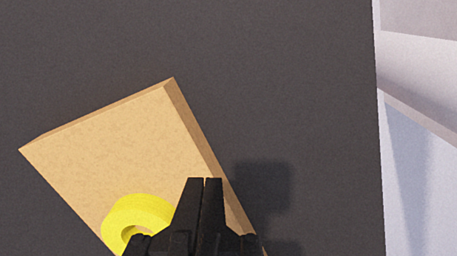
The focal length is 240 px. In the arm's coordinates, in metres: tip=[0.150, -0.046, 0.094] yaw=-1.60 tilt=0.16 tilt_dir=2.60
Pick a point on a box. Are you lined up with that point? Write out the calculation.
Box: at (132, 158)
Going straight down, the gripper lands at: (218, 133)
Error right in the picture ≈ -0.066 m
Error up in the picture ≈ -0.010 m
Picture right, in the arm's axes = (cos(yaw), sin(yaw)) = (cos(-1.60), sin(-1.60)) = (-0.029, -1.000)
Picture up, in the arm's axes = (-sin(yaw), cos(yaw)) = (1.000, -0.029)
Move = error right × picture right + error up × picture up = -0.066 × (-0.029, -1.000) + (-0.010) × (1.000, -0.029) = (-0.008, 0.066) m
Target = tip + move = (0.150, -0.046) + (-0.008, 0.066) = (0.142, 0.020) m
Distance to move = √((-0.008)² + 0.066²) = 0.066 m
Lined up (within 0.02 m)? 0.066 ≥ 0.02, so no
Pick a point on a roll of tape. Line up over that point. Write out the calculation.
Roll of tape: at (134, 213)
Going straight down, the gripper lands at: (218, 133)
Error right in the picture ≈ -0.063 m
Error up in the picture ≈ -0.050 m
Picture right, in the arm's axes = (cos(yaw), sin(yaw)) = (cos(-1.60), sin(-1.60)) = (-0.029, -1.000)
Picture up, in the arm's axes = (-sin(yaw), cos(yaw)) = (1.000, -0.029)
Move = error right × picture right + error up × picture up = -0.063 × (-0.029, -1.000) + (-0.050) × (1.000, -0.029) = (-0.048, 0.064) m
Target = tip + move = (0.150, -0.046) + (-0.048, 0.064) = (0.102, 0.018) m
Distance to move = √((-0.048)² + 0.064²) = 0.080 m
Lined up already (within 0.02 m)? 0.080 ≥ 0.02, so no
